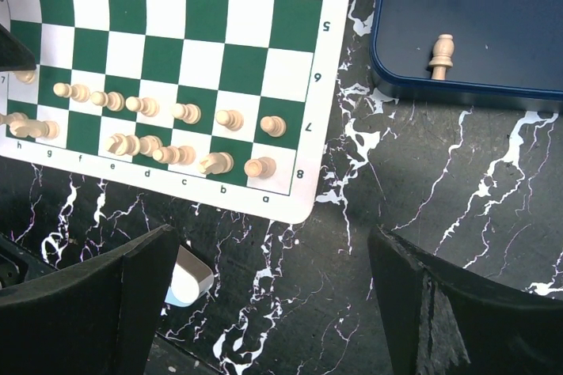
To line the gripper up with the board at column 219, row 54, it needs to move forty-five millimetres left.
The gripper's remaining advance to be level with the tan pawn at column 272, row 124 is one hundred thirteen millimetres.
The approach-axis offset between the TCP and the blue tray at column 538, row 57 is one hundred twenty-six millimetres.
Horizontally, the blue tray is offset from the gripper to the right.
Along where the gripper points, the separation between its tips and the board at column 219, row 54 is one hundred eighty-one millimetres.
